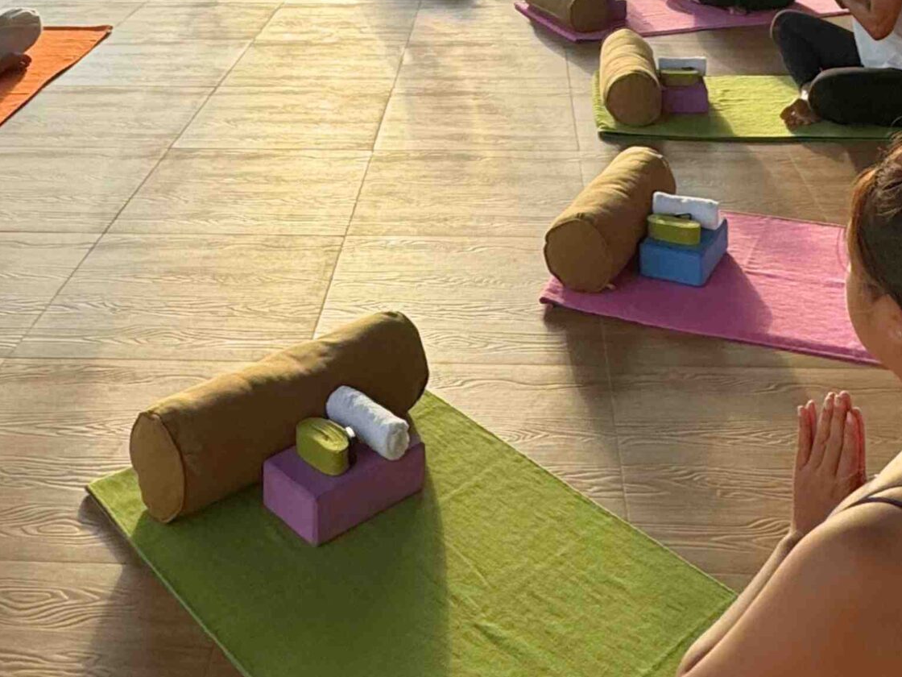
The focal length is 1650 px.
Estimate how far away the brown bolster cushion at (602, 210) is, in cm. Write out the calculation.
Endpoints: (667, 163), (556, 280)
Real size ≈ 34.4 cm
Apparent size = √((667 − 556)² + (280 − 163)²) = 161 px
Depth = focal length × real size ÷ apparent size = 1650 × 34.4 ÷ 161 = 352.5 cm
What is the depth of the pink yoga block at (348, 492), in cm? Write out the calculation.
Endpoints: (263, 502), (424, 482)
Real size ≈ 25.5 cm
Apparent size = √((424 − 263)² + (502 − 482)²) = 162 px
Depth = focal length × real size ÷ apparent size = 1650 × 25.5 ÷ 162 = 259.7 cm
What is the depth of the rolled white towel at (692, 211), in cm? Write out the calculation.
Endpoints: (651, 201), (723, 218)
Real size ≈ 16.3 cm
Apparent size = √((723 − 651)² + (218 − 201)²) = 74 px
Depth = focal length × real size ÷ apparent size = 1650 × 16.3 ÷ 74 = 363.4 cm
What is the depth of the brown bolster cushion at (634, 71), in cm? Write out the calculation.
Endpoints: (624, 28), (633, 127)
Real size ≈ 28.8 cm
Apparent size = √((633 − 624)² + (127 − 28)²) = 99 px
Depth = focal length × real size ÷ apparent size = 1650 × 28.8 ÷ 99 = 480.0 cm
